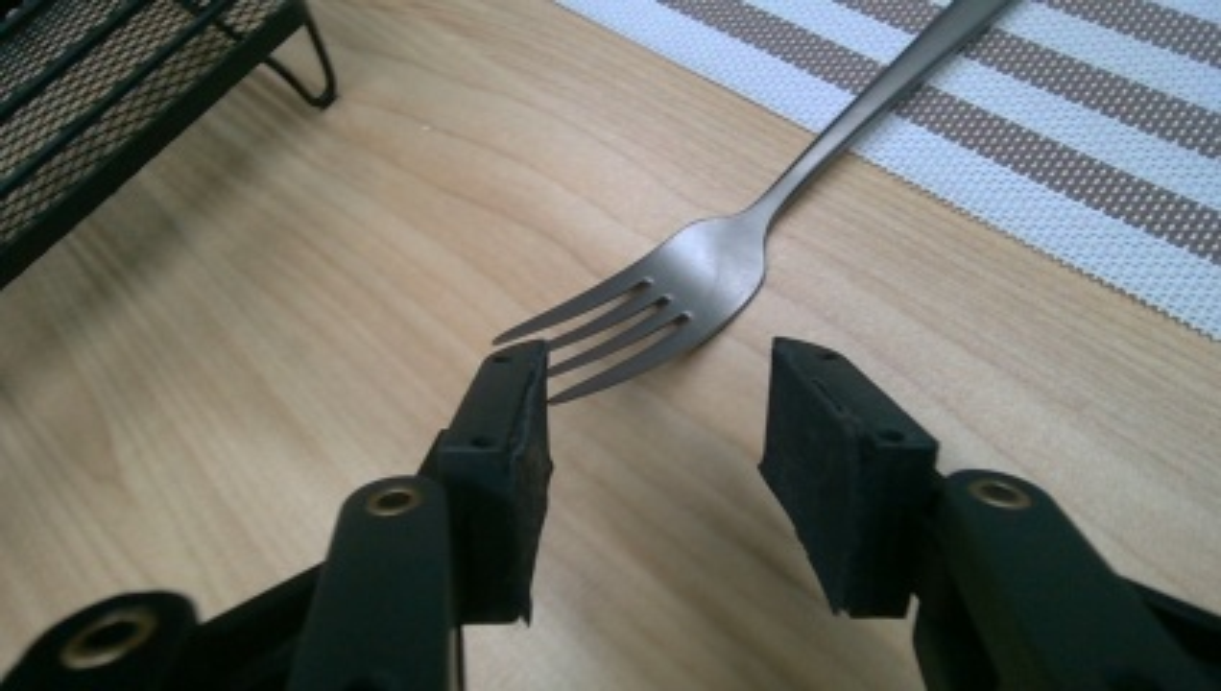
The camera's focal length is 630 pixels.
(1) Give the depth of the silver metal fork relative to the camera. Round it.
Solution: 14 cm
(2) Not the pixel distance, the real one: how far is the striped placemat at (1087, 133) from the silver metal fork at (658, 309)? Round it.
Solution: 10 cm
